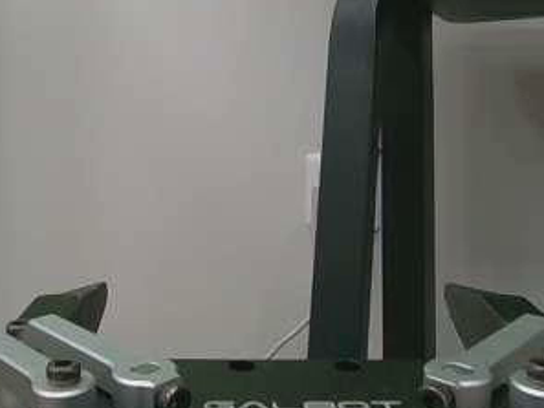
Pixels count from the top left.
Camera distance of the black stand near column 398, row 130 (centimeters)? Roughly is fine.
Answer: 67 cm
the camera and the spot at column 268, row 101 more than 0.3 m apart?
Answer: yes
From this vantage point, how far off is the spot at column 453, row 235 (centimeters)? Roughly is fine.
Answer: 78 cm
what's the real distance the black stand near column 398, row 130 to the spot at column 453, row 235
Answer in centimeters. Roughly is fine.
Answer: 17 cm
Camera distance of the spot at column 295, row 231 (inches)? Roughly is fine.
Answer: 34 in
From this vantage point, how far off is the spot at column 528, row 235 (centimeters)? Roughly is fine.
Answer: 75 cm
